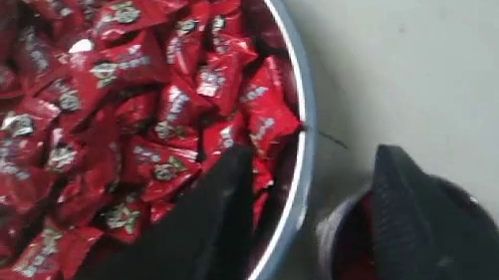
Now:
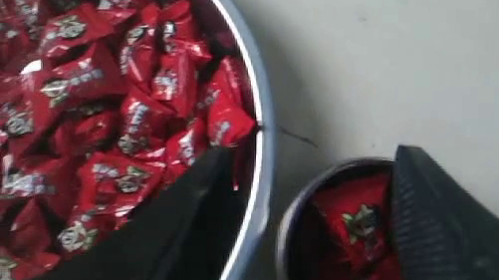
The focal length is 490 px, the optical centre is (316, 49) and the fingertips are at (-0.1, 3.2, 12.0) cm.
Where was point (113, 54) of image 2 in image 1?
[159, 42]
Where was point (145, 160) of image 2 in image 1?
[180, 148]
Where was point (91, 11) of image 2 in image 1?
out of view
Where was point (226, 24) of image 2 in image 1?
[274, 22]
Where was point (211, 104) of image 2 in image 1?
[254, 99]
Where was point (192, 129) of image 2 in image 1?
[233, 121]
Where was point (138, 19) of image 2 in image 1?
[189, 11]
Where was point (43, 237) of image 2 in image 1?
[88, 212]
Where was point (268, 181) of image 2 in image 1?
[307, 180]
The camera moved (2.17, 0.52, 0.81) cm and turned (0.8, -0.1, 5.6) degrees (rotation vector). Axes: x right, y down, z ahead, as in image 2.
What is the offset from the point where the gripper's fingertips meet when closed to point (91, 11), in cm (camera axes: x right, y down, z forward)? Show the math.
Match in image 1: out of view, so can't triangulate
Depth by eye: about 24.6 cm
Right of the camera = (x - centre x) * depth / focal length = (91 - 316) * 24.6 / 490 = -11.3 cm
Down from the camera = (y - centre y) * depth / focal length = (11 - 49) * 24.6 / 490 = -1.9 cm
Offset = (right, down, depth) - fingertips = (-11.3, -1.9, 24.6) - (-0.1, 3.2, 12.0) = (-11.2, -5.1, 12.6) cm
Between the fingers? no
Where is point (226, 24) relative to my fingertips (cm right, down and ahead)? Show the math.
Match in image 1: (274, 22)
Lens distortion: small
Corrected for the turn = (274, 22) rotated by (-0.8, 0.1, -5.6) degrees = (273, 33)
Disparity in x = 273 - 226 = 47 px
Pixels from centre = 273 - 316 = -43 px
Depth = (focal length * move right - pixels from centre * move ahead) / disparity = (490 * 2.17 - (-43) * 0.81) / 47 = (1063.3 - (-34.83)) / 47 = 1098.13 / 47 = 23.4 cm
Right of the camera = (x - centre x) * depth / focal length = (226 - 316) * 23.4 / 490 = -4.3 cm
Down from the camera = (y - centre y) * depth / focal length = (24 - 49) * 23.4 / 490 = -1.2 cm
Offset = (right, down, depth) - fingertips = (-4.3, -1.2, 23.4) - (-0.1, 3.2, 12.0) = (-4.2, -4.4, 11.4) cm
Between the fingers? no
